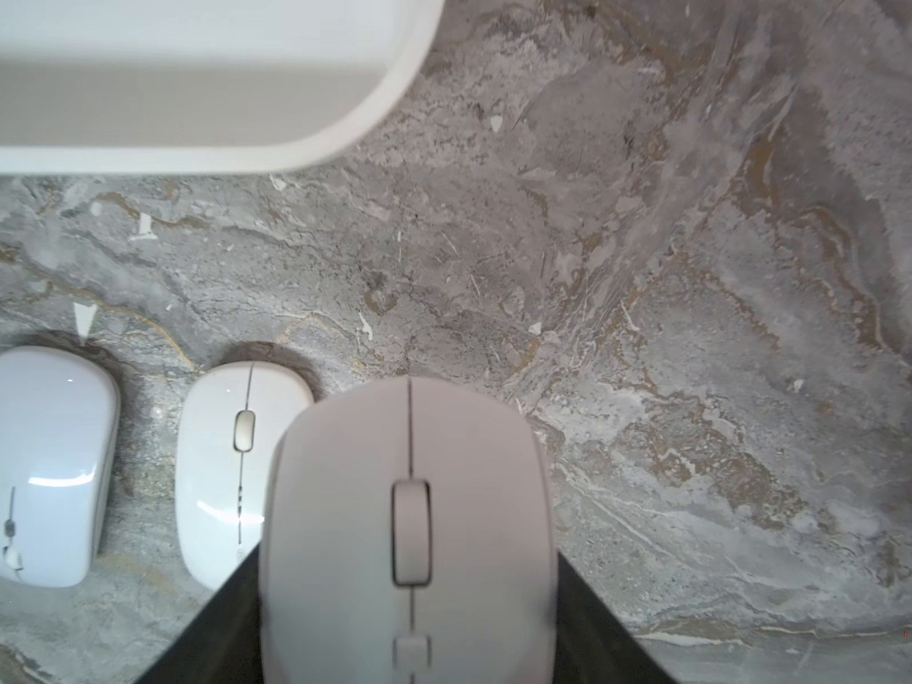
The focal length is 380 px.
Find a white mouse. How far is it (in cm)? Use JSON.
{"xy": [39, 419], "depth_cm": 16.1}
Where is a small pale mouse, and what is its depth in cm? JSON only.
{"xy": [408, 561], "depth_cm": 6.5}
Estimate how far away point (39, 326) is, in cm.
17.2
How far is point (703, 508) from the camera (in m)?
0.214
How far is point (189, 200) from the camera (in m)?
0.163
